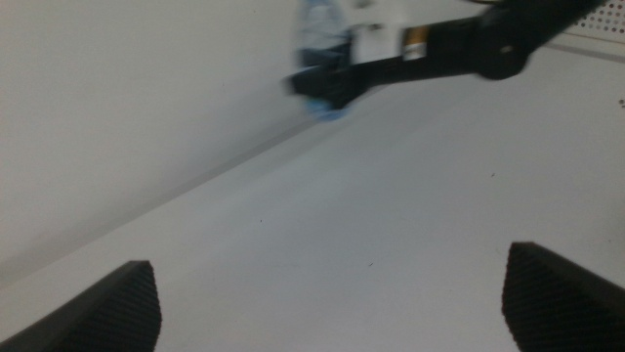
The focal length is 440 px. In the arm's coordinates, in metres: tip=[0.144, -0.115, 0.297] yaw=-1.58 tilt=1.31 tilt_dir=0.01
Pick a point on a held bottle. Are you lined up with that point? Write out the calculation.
Held bottle: pixel (317, 44)
Where the gripper would land if lowered vertically: below the picture
Offset right in the picture: about -0.001 m
Offset up in the picture: about 0.380 m
Picture right, in the arm's axes = (cos(yaw), sin(yaw)) = (cos(-1.58), sin(-1.58)) = (-0.009, -1.000)
Picture up, in the arm's axes = (-sin(yaw), cos(yaw)) = (1.000, -0.009)
Move = offset right * picture right + offset up * picture up = -0.001 * (-0.009, -1.000) + 0.380 * (1.000, -0.009) = (0.380, -0.002) m
New position = tip + move = (0.144, -0.115) + (0.380, -0.002) = (0.524, -0.117) m
Length of the move = sqrt(0.380^2 + (-0.002)^2) = 0.380 m
Lined up (within 0.02 m)? 0.380 >= 0.02, so no
